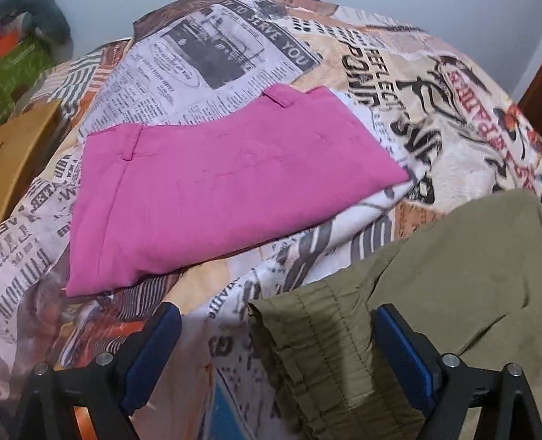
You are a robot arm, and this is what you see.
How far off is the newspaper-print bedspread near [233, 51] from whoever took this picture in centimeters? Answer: 30.3 centimeters
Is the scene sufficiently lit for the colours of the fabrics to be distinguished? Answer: The scene is sufficiently lit, and the colours of the fabrics can be clearly distinguished.
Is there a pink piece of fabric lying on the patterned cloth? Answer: Yes, a pink piece of fabric is lying on the patterned cloth.
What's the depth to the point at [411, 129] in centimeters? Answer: 19.5 centimeters
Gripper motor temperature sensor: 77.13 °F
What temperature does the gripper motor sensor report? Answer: 77.13 °F
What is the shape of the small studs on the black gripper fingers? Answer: Round
